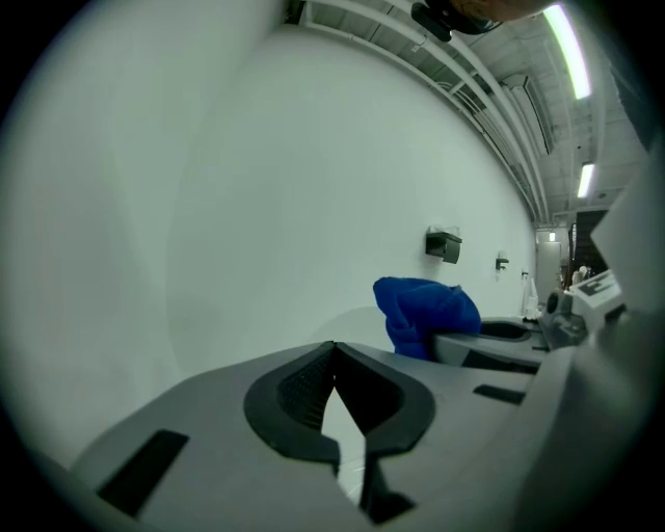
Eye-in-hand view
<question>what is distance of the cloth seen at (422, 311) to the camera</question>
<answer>11.6 cm</answer>
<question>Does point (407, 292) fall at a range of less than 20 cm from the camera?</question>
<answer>Yes</answer>
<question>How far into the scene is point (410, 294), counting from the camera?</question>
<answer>12.4 cm</answer>
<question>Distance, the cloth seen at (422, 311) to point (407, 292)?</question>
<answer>2.1 cm</answer>
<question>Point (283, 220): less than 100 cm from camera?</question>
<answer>Yes</answer>
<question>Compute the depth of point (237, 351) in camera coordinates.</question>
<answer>44.8 cm</answer>
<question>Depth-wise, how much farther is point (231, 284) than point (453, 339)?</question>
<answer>34.4 cm</answer>
